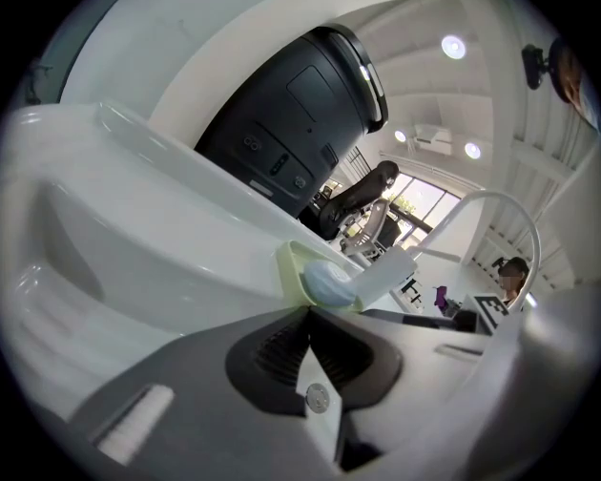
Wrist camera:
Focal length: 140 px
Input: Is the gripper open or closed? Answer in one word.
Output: Closed
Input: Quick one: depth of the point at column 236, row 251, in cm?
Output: around 11.0 cm
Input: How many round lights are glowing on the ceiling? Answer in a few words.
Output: Three round lights
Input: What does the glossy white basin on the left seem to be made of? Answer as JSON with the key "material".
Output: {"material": "ceramic"}
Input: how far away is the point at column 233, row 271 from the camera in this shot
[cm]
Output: around 9.5 cm
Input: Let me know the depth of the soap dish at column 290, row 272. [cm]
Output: around 12.8 cm
